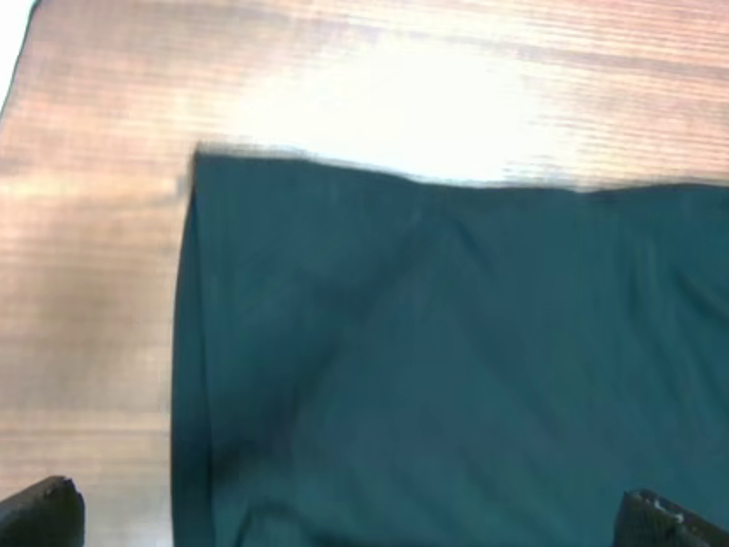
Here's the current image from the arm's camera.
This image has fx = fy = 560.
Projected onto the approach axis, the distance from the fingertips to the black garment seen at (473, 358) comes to 19.7 centimeters.
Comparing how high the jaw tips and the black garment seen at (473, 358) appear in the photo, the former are lower.
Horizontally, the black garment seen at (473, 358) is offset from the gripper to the right.
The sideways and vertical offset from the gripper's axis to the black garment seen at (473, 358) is 6.8 centimeters right and 8.8 centimeters down.
